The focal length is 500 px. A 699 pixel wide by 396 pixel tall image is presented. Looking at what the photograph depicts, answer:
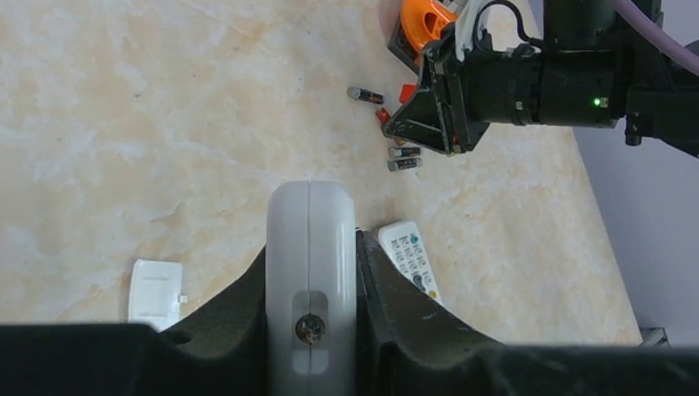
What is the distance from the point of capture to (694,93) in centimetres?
30.4

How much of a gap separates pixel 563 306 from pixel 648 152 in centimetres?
29.4

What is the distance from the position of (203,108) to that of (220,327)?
0.327 meters

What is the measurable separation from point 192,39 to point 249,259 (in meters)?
0.182

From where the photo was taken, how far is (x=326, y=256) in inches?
3.53

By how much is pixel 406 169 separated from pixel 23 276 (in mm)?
348

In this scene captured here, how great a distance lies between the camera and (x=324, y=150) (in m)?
0.448

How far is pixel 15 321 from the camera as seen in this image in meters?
0.273

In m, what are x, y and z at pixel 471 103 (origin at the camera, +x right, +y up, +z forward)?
(0.099, 0.077, 0.405)

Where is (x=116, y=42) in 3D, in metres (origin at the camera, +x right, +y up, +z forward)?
(-0.171, 0.113, 0.346)

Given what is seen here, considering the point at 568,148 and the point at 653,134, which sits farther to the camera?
the point at 568,148

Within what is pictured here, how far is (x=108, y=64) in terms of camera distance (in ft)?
1.113

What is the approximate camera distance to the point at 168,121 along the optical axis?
1.176 ft

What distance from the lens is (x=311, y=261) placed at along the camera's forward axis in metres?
0.089

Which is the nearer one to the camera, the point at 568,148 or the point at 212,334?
the point at 212,334

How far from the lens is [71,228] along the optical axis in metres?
0.302

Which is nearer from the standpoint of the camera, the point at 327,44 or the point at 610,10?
the point at 610,10
